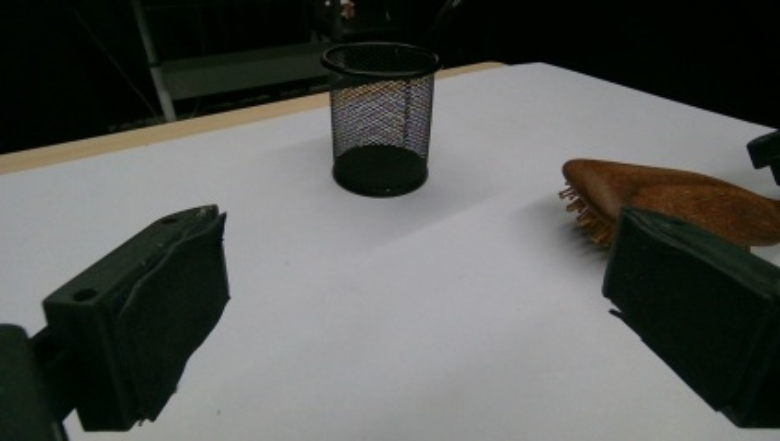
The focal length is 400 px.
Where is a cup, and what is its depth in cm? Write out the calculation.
Location: (379, 160)
Edge pixels: (381, 43), (381, 195)
Apparent size = 195 - 43 = 152 px
True size ≈ 12.5 cm
Distance from the camera = focal length × true size / apparent size = 400 × 12.5 / 152 = 32.9 cm
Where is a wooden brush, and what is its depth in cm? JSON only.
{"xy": [687, 195], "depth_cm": 24.7}
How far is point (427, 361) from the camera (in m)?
0.201
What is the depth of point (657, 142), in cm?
42.4
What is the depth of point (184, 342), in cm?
7.4
